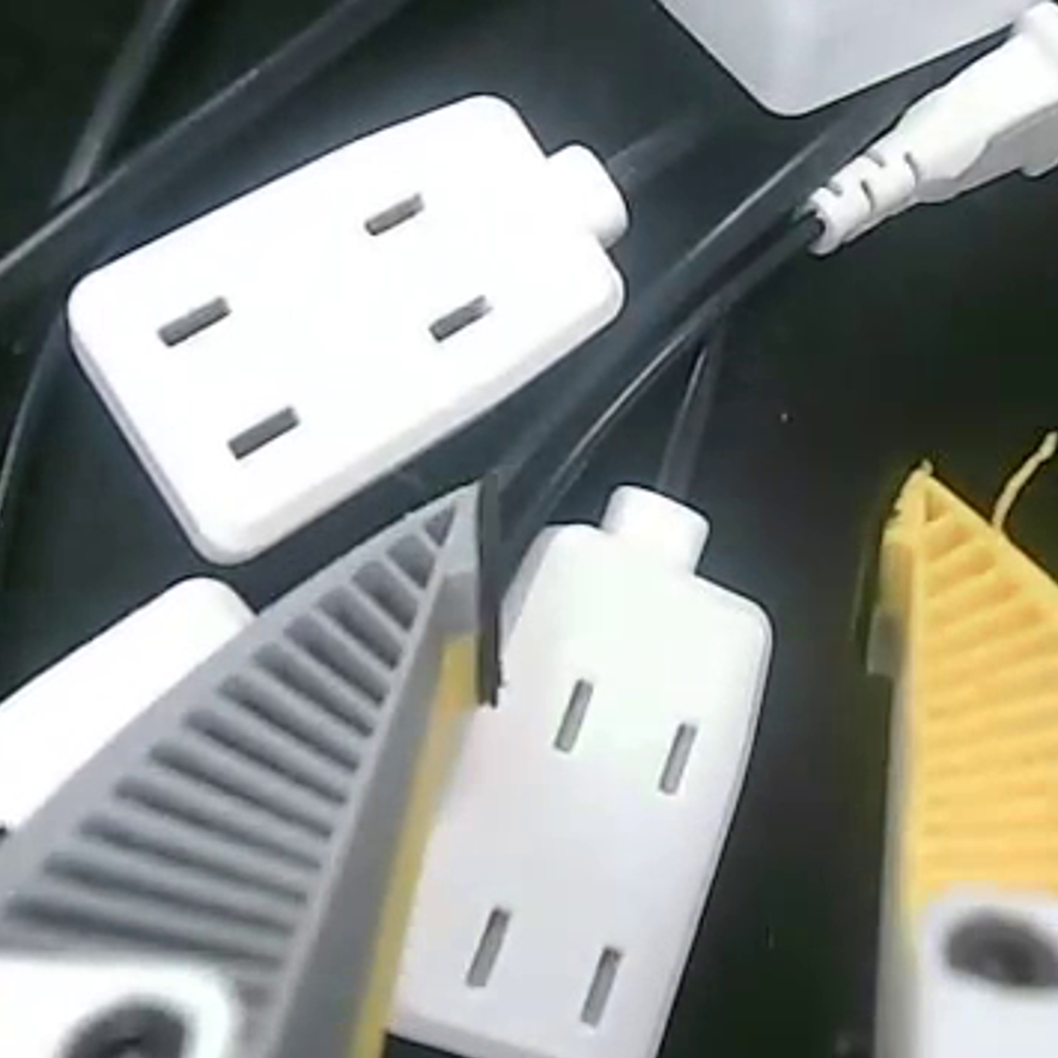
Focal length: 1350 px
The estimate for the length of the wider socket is fifty-seven millimetres.
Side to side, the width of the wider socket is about thirty millimetres.
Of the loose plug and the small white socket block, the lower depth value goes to the small white socket block.
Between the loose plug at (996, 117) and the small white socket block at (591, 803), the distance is ninety millimetres.
